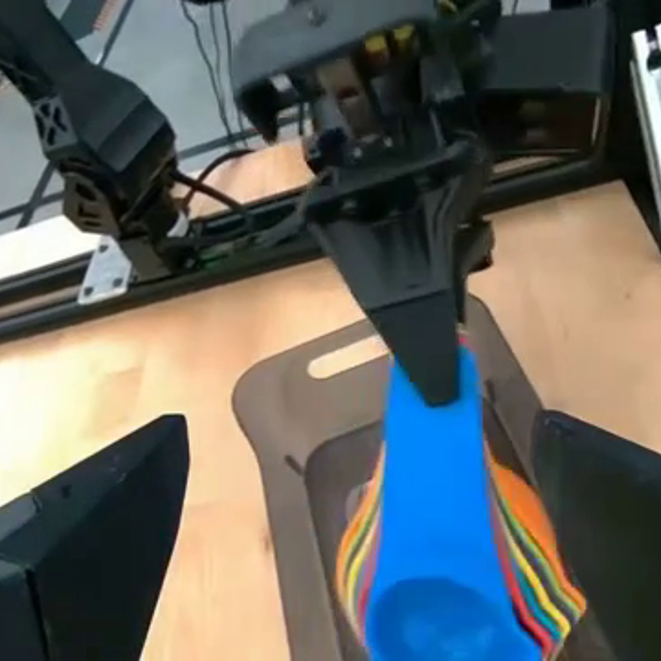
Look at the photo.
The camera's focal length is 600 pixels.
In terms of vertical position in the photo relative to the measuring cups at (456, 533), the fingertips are further up.
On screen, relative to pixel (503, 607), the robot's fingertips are higher.
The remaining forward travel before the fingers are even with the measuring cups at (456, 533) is 3 inches.
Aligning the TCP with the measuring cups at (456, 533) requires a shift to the right.
